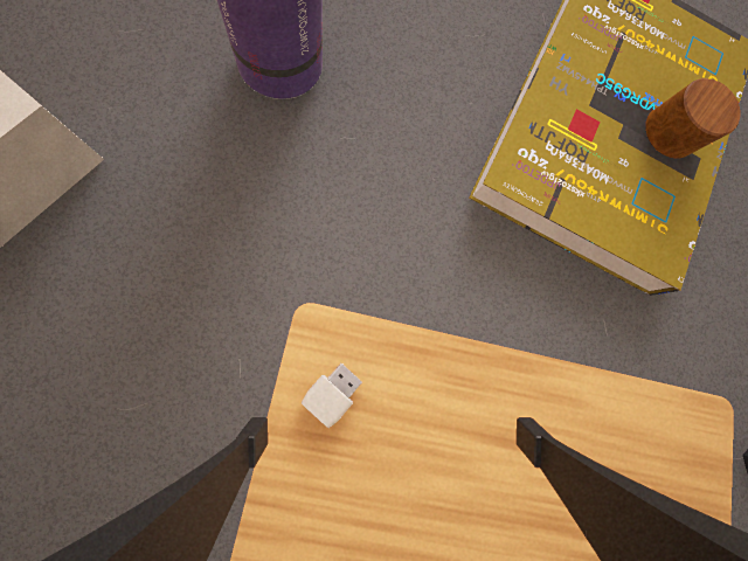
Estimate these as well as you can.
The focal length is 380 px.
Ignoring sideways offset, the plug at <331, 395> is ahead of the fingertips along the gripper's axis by 4.6 cm.
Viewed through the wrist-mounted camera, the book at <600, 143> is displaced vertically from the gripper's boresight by 14.6 cm up.
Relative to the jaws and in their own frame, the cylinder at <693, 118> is 17.6 cm to the right, 15.2 cm up and 6.3 cm forward.
